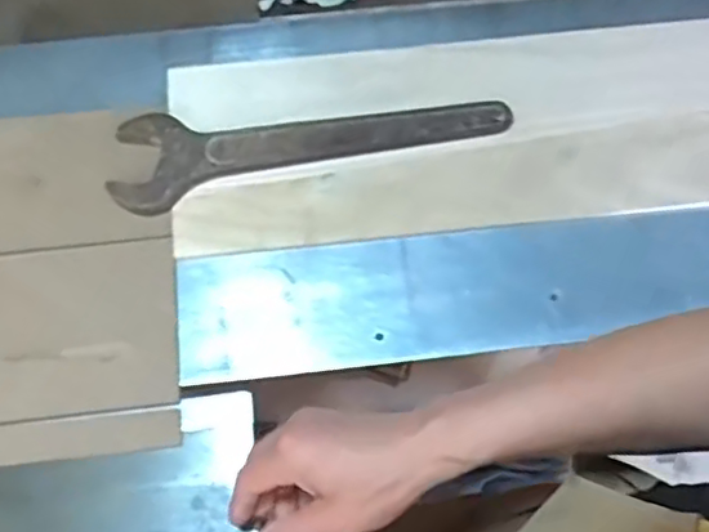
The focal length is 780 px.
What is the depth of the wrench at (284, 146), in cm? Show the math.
Edges: (109, 195), (500, 103)
Actual size across the line of sight: about 35.2 cm
Apparent size = sqrt((500 - 109)^2 + (195 - 103)^2) = 402 px
Distance = focal length * actual size / apparent size = 780 * 35.2 / 402 = 68.3 cm
